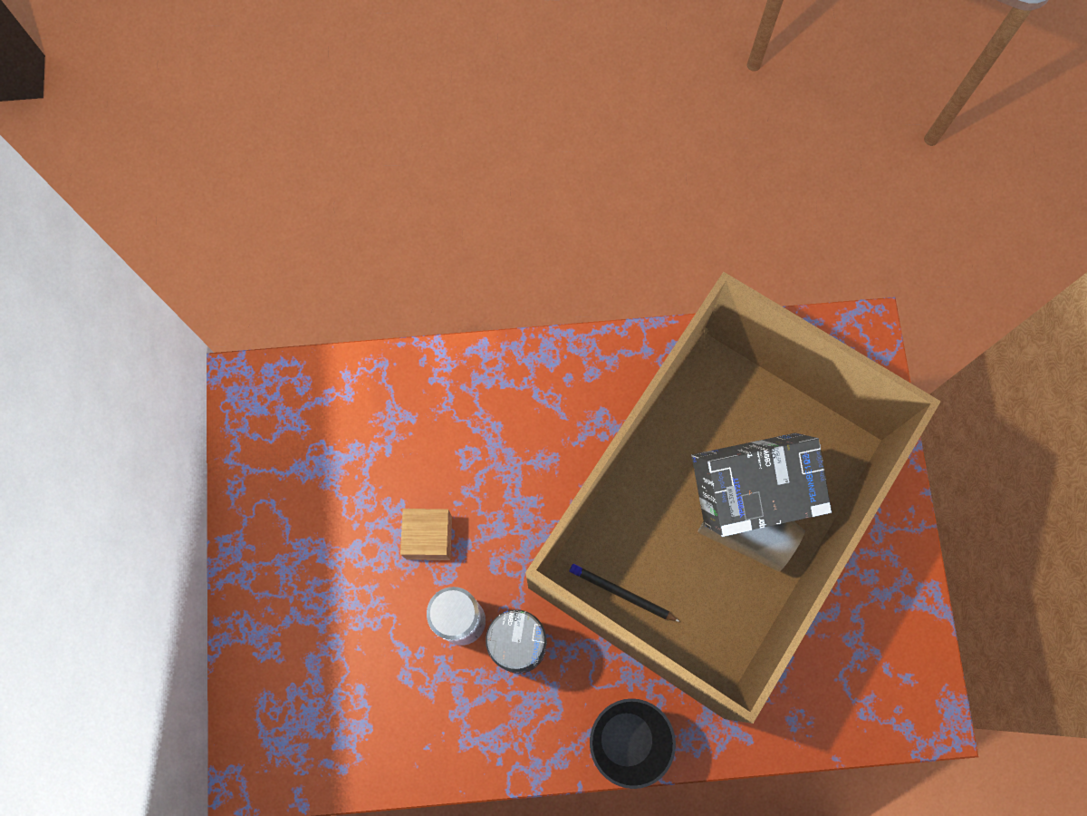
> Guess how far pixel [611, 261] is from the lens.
203.8cm
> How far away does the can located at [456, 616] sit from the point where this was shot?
107.5cm
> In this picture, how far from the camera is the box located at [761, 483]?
109.0cm
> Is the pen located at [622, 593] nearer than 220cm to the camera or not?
Yes
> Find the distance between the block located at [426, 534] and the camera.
117.9cm
